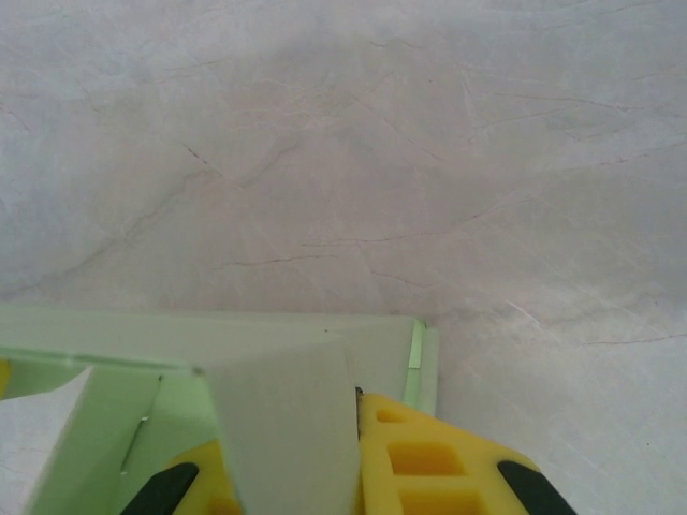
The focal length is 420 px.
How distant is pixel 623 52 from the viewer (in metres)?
0.185

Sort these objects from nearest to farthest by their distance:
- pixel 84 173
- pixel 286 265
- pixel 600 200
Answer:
pixel 600 200 → pixel 286 265 → pixel 84 173

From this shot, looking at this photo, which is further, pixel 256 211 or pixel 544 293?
pixel 256 211

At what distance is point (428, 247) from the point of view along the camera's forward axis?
200mm

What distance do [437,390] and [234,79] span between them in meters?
0.206

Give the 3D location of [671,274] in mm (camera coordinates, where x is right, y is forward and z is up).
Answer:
(134, 168, -6)

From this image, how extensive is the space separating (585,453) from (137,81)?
0.322 m

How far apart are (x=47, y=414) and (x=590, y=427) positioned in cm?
29.8

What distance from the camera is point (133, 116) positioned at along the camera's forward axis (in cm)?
27.2

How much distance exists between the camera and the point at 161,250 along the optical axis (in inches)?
9.80

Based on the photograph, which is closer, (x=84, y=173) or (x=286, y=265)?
(x=286, y=265)

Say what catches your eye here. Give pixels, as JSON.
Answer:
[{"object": "low green box wall", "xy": [215, 339]}]

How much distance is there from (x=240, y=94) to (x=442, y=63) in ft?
0.380

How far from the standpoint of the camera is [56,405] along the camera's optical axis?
0.847ft

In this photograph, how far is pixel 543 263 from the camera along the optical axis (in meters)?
0.183

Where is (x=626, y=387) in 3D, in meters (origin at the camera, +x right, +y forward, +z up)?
(0.115, 0.167, -0.052)

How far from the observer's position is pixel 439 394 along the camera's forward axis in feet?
0.619

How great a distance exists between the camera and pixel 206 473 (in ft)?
0.198
